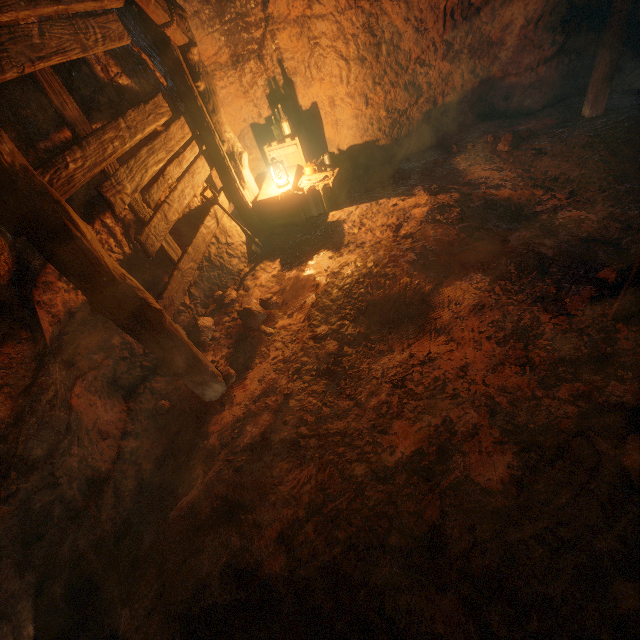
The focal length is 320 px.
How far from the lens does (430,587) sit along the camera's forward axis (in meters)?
1.99

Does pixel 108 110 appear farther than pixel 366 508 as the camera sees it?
Yes

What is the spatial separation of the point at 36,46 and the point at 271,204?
319 centimetres

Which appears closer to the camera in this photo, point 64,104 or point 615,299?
point 64,104

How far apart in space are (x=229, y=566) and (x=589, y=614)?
2.16 metres

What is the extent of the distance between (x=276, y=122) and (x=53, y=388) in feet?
17.3

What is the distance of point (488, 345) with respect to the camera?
305cm

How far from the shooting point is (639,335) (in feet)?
8.55

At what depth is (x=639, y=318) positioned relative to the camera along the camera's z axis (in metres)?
2.58

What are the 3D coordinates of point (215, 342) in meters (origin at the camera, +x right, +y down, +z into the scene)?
(-1.37, 0.29, 4.18)

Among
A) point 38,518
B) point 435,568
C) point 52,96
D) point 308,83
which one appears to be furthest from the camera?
point 308,83

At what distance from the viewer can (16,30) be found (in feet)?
7.36

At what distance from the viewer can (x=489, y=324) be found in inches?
125

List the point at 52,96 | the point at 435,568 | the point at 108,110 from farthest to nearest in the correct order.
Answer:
1. the point at 108,110
2. the point at 52,96
3. the point at 435,568

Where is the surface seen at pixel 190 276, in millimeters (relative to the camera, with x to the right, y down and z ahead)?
(-1509, -507, 3729)

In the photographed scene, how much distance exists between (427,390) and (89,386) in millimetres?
3416

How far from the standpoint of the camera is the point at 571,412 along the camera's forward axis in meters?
2.37

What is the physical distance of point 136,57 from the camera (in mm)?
3811

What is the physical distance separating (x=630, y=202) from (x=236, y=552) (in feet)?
17.5

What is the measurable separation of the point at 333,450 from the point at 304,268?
2.53m

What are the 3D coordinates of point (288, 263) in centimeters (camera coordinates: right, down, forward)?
(-47, -84, 473)

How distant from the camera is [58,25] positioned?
2.57 m
